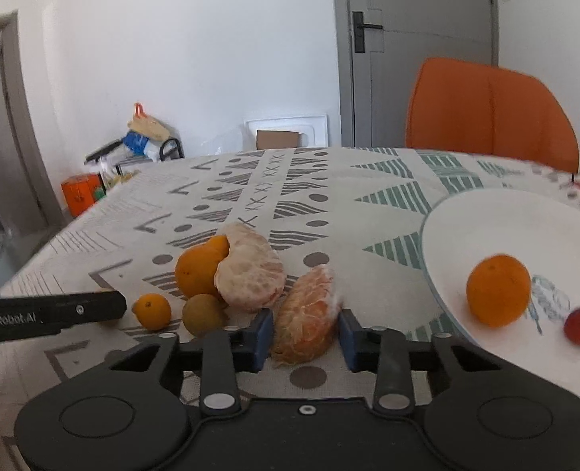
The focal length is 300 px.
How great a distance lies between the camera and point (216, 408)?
5.4 cm

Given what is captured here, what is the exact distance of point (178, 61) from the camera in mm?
1462

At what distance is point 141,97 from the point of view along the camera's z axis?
1.611 m

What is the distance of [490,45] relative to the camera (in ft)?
3.502

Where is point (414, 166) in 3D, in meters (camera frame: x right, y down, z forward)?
(0.153, -0.087, 0.341)

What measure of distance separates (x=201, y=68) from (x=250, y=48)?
31.6 cm

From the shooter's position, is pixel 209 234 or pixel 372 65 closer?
pixel 209 234

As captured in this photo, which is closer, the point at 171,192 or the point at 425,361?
the point at 425,361

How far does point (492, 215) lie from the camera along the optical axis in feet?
0.648

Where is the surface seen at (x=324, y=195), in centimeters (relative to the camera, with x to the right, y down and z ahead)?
(3.5, -4.1, 29.8)

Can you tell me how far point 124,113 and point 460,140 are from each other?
6.503 ft

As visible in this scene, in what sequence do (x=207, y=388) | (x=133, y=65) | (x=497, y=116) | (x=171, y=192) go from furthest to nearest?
(x=133, y=65) → (x=497, y=116) → (x=171, y=192) → (x=207, y=388)

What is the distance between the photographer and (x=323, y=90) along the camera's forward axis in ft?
4.745

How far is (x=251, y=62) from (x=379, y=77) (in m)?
0.688

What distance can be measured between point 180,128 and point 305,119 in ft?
2.579

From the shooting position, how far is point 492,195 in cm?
20.3

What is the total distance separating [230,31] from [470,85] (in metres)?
1.336

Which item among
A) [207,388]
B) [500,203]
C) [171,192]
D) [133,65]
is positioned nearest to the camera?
[207,388]

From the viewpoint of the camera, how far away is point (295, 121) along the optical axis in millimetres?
1547

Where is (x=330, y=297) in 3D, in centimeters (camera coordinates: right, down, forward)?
(2.2, 3.4, 16.3)

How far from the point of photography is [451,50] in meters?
1.156

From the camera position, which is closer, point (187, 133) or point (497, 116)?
point (497, 116)

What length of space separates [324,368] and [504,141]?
0.708m
